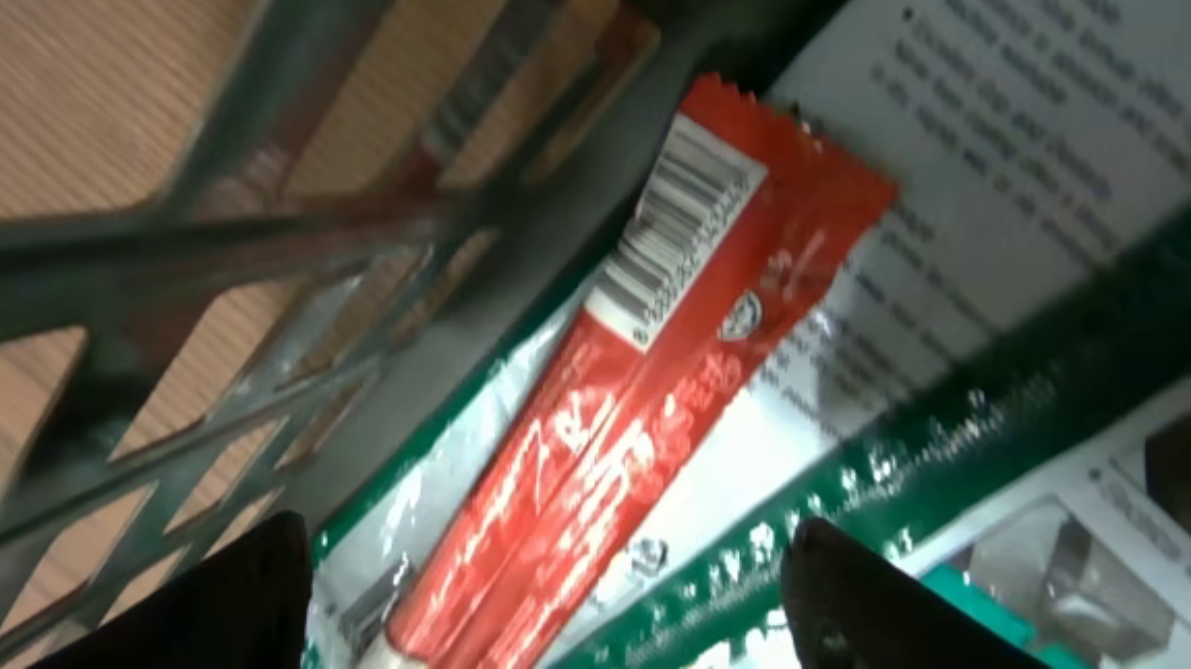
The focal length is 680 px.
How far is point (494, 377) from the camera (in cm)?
12.6
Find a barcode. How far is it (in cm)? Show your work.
Location: (705, 179)
Opposite edges: (604, 321), (724, 140)
Size in pixels = sqrt((724 - 604)^2 + (321 - 140)^2) = 217 px
Real size: about 3.2 cm
Distance = focal length * real size / size in pixels = 680 * 3.2 / 217 = 10.0 cm
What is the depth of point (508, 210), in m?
0.101
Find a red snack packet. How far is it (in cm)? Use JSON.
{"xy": [761, 204], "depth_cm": 9.6}
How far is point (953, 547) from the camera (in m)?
0.108
